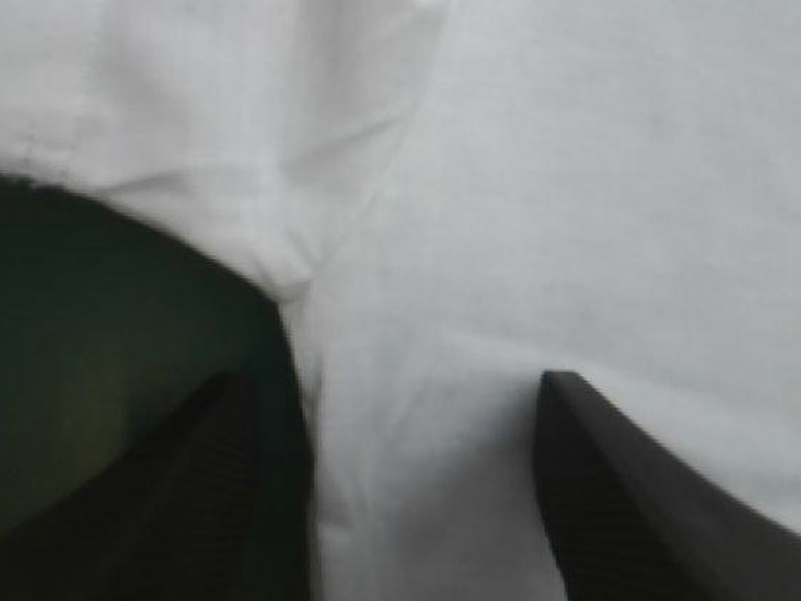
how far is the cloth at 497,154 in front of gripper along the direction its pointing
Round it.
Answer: 2 cm ahead.
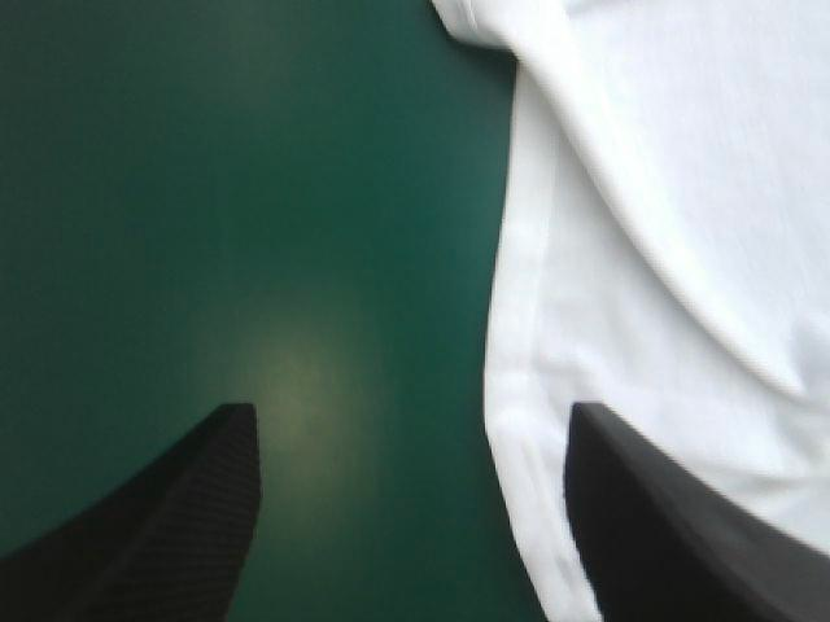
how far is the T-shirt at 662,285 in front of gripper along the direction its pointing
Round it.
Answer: 16 cm ahead.
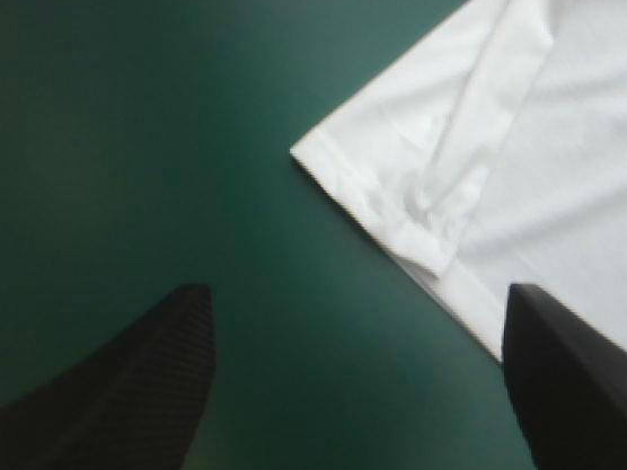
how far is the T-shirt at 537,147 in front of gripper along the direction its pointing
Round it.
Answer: 19 cm ahead.
